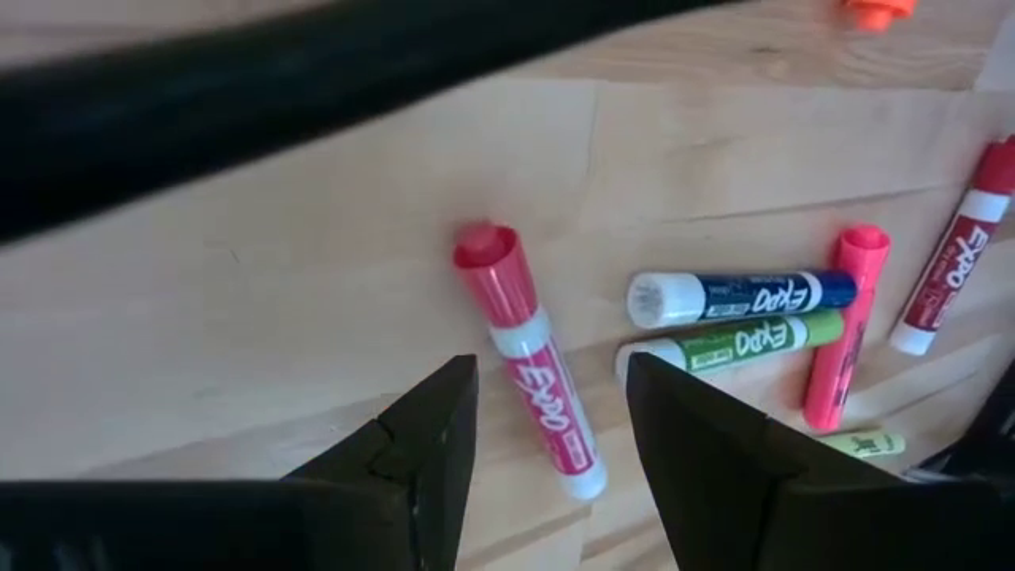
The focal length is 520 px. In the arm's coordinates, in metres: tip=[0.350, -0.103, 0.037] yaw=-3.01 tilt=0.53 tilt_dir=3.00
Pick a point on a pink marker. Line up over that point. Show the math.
Pink marker: at (492, 264)
Where the gripper would land: (486, 311)
Offset right in the picture: about 0.002 m
Offset up in the picture: about 0.015 m
Picture right, in the arm's axes = (cos(yaw), sin(yaw)) = (cos(-3.01), sin(-3.01)) = (-0.991, -0.131)
Picture up, in the arm's axes = (-sin(yaw), cos(yaw)) = (0.131, -0.991)
Move = offset right * picture right + offset up * picture up = 0.002 * (-0.991, -0.131) + 0.015 * (0.131, -0.991) = (0.000, -0.015) m
Goal = tip + move = (0.350, -0.103) + (0.000, -0.015) = (0.350, -0.118) m
Length of the move = sqrt(0.000^2 + (-0.015)^2) = 0.015 m
Lined up to begin with (within 0.02 m)? 0.015 < 0.02, so yes
